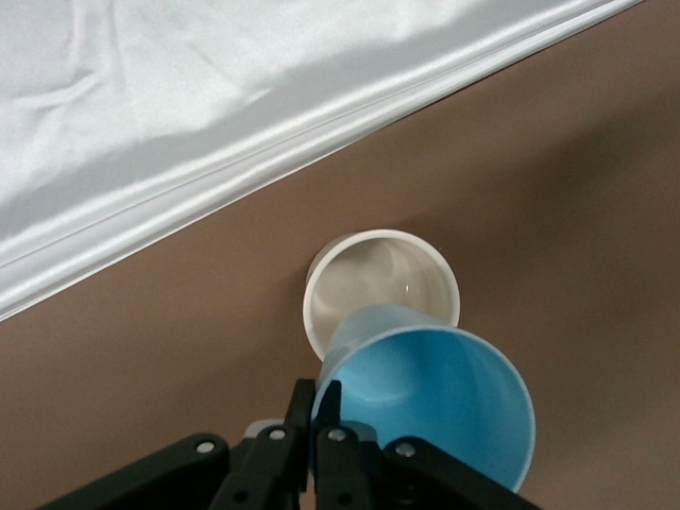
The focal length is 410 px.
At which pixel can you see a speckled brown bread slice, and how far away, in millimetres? not found
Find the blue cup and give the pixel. x=425, y=403
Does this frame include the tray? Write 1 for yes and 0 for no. 0
